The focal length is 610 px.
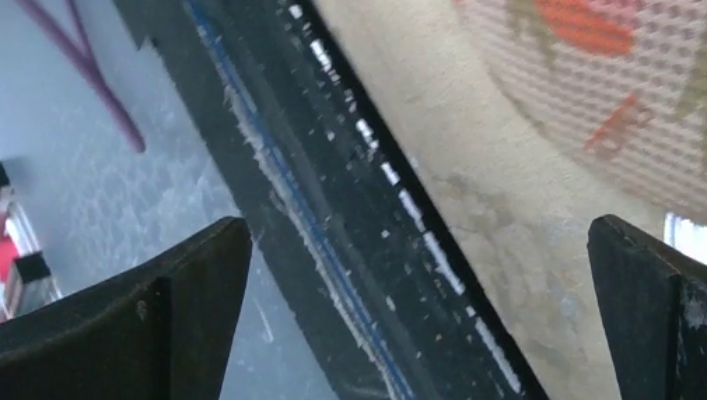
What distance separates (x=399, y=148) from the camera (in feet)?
0.754

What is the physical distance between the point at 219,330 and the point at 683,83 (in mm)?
105

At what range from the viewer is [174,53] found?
1.062ft

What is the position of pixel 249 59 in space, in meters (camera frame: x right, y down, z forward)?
(-0.046, -0.064, 0.277)

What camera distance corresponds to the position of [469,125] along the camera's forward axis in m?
0.201

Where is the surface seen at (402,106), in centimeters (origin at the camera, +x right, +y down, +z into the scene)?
(1.8, -3.4, 22.2)

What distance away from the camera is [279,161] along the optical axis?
28.2cm

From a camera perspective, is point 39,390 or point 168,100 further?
point 168,100

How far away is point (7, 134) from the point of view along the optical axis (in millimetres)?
623

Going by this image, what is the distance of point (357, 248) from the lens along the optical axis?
0.850 feet

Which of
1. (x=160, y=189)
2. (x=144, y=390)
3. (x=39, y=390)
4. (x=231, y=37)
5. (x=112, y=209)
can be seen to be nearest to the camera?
(x=39, y=390)

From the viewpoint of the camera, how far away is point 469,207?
212 millimetres

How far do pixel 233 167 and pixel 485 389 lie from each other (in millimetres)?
164

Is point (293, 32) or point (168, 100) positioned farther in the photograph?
point (168, 100)

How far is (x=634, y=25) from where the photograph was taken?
0.106 meters

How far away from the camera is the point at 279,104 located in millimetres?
271

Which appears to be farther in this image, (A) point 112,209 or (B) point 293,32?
(A) point 112,209

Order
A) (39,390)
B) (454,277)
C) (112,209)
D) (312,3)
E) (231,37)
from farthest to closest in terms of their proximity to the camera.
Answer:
(112,209) → (231,37) → (312,3) → (454,277) → (39,390)

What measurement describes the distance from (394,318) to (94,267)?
362mm

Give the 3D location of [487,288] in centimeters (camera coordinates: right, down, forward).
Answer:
(4.9, 3.2, 21.6)

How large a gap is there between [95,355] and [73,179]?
0.466 metres

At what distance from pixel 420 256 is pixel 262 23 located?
12.2cm

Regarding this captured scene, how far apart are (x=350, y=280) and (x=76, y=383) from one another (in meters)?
0.190
